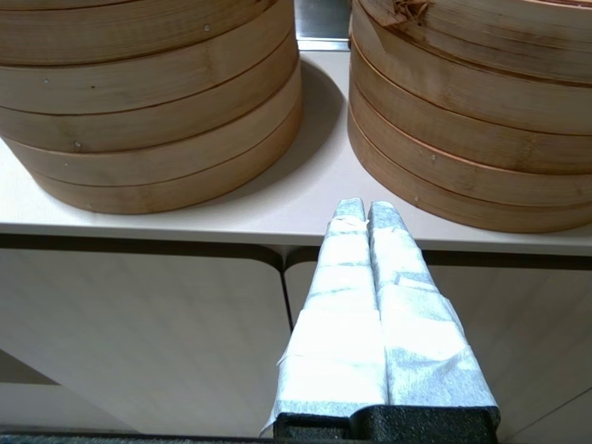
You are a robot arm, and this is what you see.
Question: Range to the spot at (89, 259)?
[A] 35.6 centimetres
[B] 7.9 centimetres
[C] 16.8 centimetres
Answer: [A] 35.6 centimetres

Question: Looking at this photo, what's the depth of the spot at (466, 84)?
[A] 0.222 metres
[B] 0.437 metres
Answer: [A] 0.222 metres

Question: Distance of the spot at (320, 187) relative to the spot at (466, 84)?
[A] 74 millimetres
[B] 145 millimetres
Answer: [B] 145 millimetres

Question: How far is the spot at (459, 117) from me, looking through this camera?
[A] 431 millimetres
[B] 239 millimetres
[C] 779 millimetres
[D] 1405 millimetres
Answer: [B] 239 millimetres

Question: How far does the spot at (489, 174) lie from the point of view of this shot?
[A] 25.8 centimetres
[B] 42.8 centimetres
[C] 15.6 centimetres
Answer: [A] 25.8 centimetres

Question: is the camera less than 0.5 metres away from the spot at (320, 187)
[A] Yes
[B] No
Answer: [A] Yes

